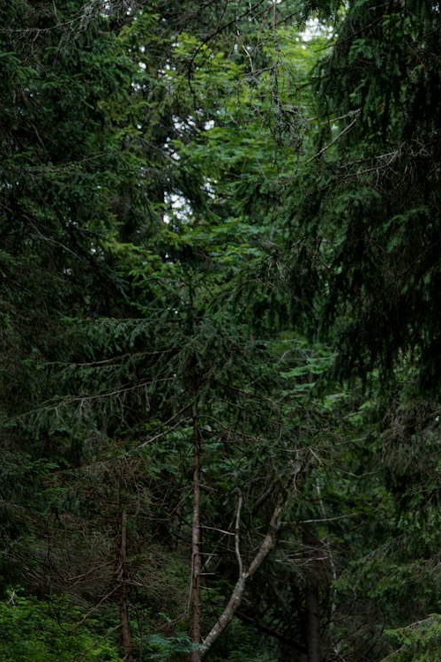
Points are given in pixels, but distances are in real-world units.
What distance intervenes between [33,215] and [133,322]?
1.97 metres

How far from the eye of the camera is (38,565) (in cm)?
871

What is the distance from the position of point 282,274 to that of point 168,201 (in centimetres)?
1004

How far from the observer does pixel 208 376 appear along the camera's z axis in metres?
11.2

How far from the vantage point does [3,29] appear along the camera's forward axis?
11.5 meters

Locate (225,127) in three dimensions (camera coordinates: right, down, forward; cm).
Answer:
(11, -352, 1619)

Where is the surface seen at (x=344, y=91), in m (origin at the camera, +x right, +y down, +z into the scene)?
(1.04, -1.97, 7.60)

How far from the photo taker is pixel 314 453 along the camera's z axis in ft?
37.6

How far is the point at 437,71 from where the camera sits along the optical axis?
7.10m

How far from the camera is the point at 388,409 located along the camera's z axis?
32.3ft

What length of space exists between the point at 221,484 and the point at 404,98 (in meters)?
6.49

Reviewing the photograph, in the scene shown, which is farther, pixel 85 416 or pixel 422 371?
pixel 85 416

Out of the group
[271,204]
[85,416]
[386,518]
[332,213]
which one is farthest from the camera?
[386,518]

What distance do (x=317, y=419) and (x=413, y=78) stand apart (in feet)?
19.7

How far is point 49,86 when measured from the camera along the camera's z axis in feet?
38.5

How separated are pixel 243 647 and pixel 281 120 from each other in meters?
10.5

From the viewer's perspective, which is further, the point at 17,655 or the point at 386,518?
the point at 386,518

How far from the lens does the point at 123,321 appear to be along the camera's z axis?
1312cm

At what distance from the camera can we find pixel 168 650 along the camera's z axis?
865 centimetres

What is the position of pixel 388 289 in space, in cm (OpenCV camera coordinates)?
(142, -35, 752)

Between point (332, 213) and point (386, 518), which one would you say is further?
point (386, 518)

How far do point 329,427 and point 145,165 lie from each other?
19.9 ft

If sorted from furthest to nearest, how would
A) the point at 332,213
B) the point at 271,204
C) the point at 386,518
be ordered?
1. the point at 386,518
2. the point at 271,204
3. the point at 332,213
